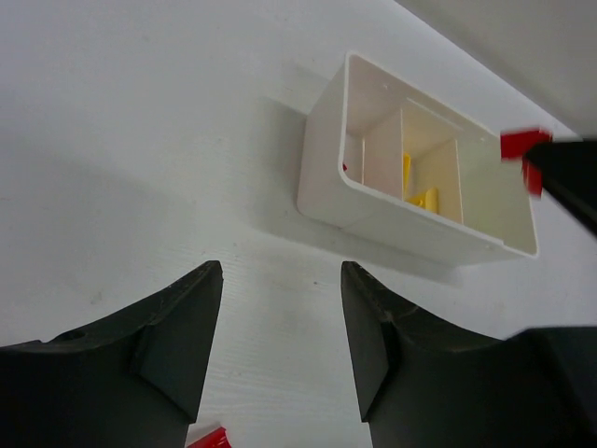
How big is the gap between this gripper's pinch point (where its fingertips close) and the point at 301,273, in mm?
196

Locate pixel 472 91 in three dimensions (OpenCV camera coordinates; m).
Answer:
(0.286, -0.230, 0.602)

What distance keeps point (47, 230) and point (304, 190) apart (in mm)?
206

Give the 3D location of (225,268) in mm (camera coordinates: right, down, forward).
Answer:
(-64, 33, 309)

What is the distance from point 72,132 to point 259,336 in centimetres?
22.0

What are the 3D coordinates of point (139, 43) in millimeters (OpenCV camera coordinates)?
(-147, -170, 330)

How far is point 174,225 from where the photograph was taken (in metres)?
0.299

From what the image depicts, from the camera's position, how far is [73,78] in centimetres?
29.3

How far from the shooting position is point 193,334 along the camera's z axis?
10.8 cm

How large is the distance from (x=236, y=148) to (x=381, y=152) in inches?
6.05

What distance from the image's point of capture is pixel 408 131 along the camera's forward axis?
413 mm

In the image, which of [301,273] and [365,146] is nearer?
[301,273]

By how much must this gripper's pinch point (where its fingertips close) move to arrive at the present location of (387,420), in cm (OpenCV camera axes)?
(2.5, 2.6, -6.9)

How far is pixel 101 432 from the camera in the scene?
0.207 feet

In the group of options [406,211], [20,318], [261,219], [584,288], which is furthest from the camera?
[584,288]

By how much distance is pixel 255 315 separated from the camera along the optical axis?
31.0 centimetres

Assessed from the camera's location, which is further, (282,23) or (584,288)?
(584,288)

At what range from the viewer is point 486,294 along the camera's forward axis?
18.43 inches

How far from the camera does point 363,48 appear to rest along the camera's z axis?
0.490 meters

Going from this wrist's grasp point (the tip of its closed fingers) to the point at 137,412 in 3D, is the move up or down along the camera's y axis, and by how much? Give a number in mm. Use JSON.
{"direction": "down", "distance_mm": 20}

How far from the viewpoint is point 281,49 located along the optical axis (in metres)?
0.415

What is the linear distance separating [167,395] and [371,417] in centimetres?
5.2

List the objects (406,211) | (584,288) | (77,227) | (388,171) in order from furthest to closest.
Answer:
(584,288)
(388,171)
(406,211)
(77,227)

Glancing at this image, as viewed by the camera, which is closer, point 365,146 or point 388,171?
point 388,171

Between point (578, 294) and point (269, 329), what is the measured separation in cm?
55.0

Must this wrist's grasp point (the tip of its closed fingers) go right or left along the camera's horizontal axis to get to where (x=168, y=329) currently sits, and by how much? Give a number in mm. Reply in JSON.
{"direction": "left", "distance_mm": 26}
